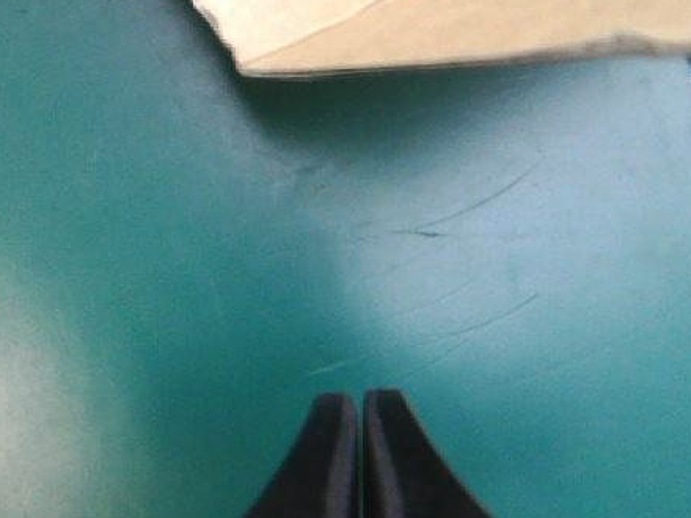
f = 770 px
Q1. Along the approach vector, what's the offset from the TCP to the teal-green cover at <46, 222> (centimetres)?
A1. 5.0 centimetres

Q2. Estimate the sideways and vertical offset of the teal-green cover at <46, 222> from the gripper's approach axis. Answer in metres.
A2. left 0.064 metres, up 0.020 metres

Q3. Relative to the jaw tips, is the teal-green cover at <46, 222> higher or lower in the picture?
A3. higher

